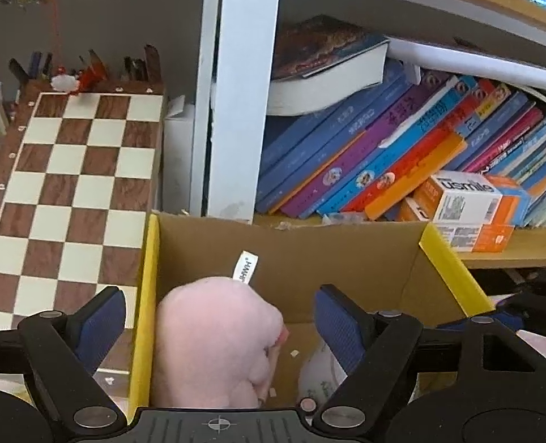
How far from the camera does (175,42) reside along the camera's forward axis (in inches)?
21.46

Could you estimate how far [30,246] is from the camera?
28.6cm

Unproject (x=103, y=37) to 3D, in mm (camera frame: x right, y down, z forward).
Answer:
(-235, -260, 521)

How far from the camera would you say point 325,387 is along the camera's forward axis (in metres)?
0.293

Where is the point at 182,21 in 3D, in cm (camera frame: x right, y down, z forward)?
(-12.1, -27.8, 53.0)

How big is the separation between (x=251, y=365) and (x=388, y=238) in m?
0.172

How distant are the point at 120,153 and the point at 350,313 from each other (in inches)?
11.08

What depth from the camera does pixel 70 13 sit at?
0.495 m

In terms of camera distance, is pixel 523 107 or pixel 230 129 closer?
pixel 230 129

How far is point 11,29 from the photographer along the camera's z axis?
1.599ft

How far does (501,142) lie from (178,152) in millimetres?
382

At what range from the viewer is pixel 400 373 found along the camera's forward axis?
0.248 ft

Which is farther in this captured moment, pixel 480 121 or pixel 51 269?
pixel 480 121

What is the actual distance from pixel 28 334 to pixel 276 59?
0.371m

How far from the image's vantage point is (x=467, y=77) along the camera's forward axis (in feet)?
1.368

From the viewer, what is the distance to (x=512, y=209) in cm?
45.0

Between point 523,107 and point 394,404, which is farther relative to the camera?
point 523,107

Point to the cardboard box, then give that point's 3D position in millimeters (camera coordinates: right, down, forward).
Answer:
[333,259], at (51, 33, 356)
